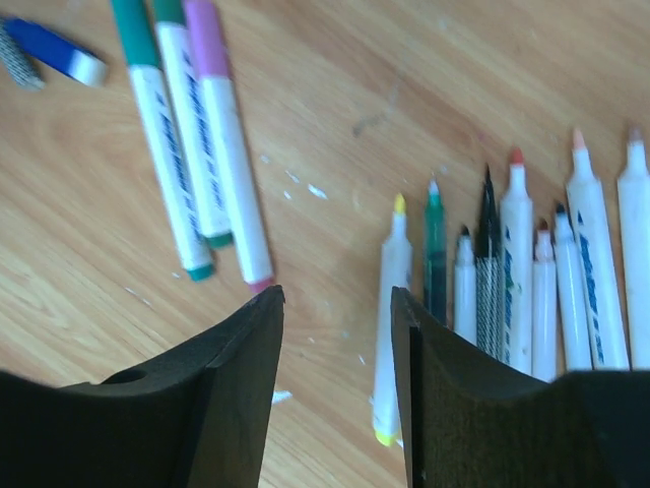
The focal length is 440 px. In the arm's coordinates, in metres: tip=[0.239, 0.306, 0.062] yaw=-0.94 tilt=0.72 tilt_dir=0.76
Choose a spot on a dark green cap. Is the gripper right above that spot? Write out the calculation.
Dark green cap: pixel (134, 51)
Where the gripper would land: (351, 270)
Gap right in the image ≈ -0.088 m
Gap up in the image ≈ 0.091 m
Image right, in the arm's axes = (cos(yaw), sin(yaw)) = (cos(-0.94), sin(-0.94)) = (0.590, -0.808)
Image up, in the arm's axes = (-sin(yaw), cos(yaw)) = (0.808, 0.590)
Move = gap right × image right + gap up × image up = -0.088 × (0.590, -0.808) + 0.091 × (0.808, 0.590) = (0.022, 0.125) m
Target = tip + move = (0.239, 0.306) + (0.022, 0.125) = (0.261, 0.431) m
Length of the move = √(0.022² + 0.125²) = 0.127 m
Lined up (within 0.02 m)? 0.127 ≥ 0.02, so no
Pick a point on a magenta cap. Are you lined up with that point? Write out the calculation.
Magenta cap: pixel (212, 40)
Where the gripper would land: (351, 270)
Gap right in the image ≈ -0.055 m
Gap up in the image ≈ 0.096 m
Image right, in the arm's axes = (cos(yaw), sin(yaw)) = (cos(-0.94), sin(-0.94)) = (0.590, -0.808)
Image up, in the arm's axes = (-sin(yaw), cos(yaw)) = (0.808, 0.590)
Move = gap right × image right + gap up × image up = -0.055 × (0.590, -0.808) + 0.096 × (0.808, 0.590) = (0.045, 0.101) m
Target = tip + move = (0.239, 0.306) + (0.045, 0.101) = (0.284, 0.407) m
Length of the move = √(0.045² + 0.101²) = 0.111 m
Lined up (within 0.02 m)? 0.111 ≥ 0.02, so no
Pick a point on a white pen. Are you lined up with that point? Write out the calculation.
White pen: pixel (637, 187)
Where the gripper would land: (351, 270)
Gap right in the image ≈ 0.112 m
Gap up in the image ≈ 0.037 m
Image right, in the arm's axes = (cos(yaw), sin(yaw)) = (cos(-0.94), sin(-0.94)) = (0.590, -0.808)
Image up, in the arm's axes = (-sin(yaw), cos(yaw)) = (0.808, 0.590)
Move = gap right × image right + gap up × image up = 0.112 × (0.590, -0.808) + 0.037 × (0.808, 0.590) = (0.096, -0.069) m
Target = tip + move = (0.239, 0.306) + (0.096, -0.069) = (0.335, 0.237) m
Length of the move = √(0.096² + (-0.069)²) = 0.118 m
Lined up (within 0.02 m)? 0.118 ≥ 0.02, so no
